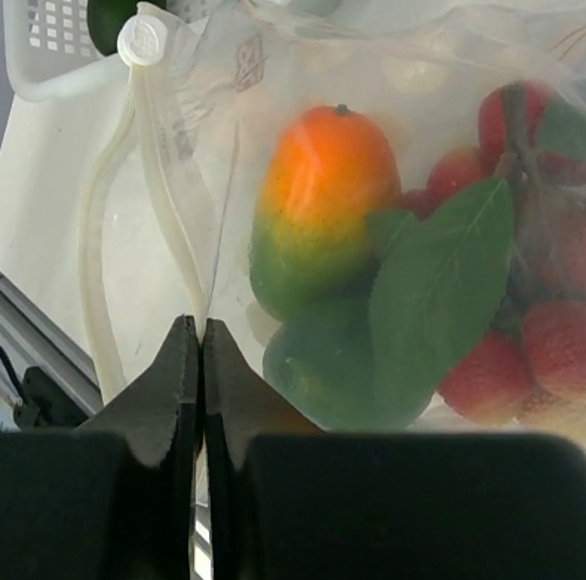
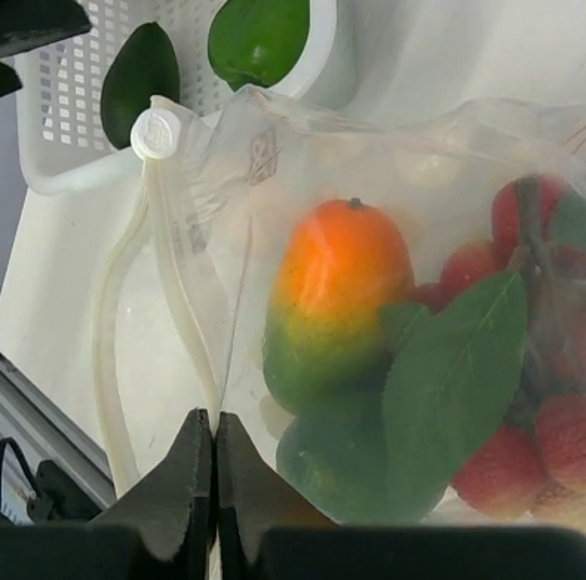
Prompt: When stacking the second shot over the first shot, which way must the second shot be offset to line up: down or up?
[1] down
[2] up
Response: [2] up

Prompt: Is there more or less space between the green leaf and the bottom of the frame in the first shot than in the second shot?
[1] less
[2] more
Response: [2] more

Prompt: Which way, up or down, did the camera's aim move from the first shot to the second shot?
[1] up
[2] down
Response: [1] up

